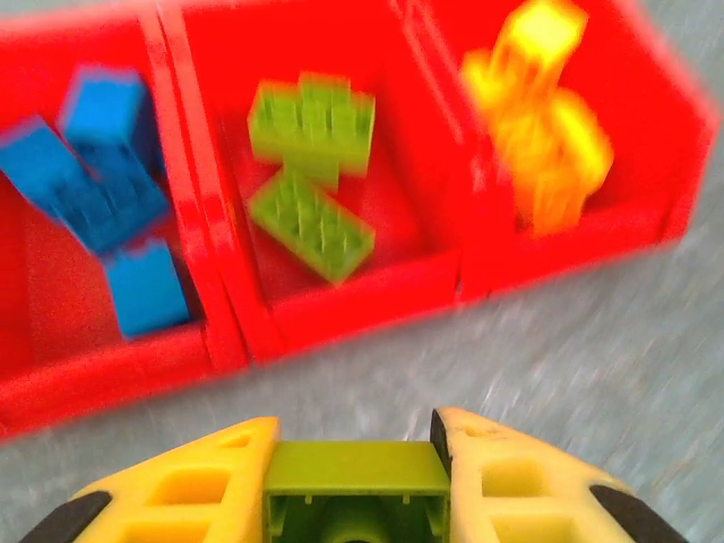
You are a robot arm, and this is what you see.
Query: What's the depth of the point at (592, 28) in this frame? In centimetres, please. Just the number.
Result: 25.7
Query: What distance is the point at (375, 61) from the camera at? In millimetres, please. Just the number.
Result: 262
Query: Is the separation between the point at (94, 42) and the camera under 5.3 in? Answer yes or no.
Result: no
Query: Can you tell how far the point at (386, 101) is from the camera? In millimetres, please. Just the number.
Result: 267
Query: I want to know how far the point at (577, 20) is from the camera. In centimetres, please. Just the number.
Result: 26.3
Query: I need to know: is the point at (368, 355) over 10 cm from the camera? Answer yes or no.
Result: yes
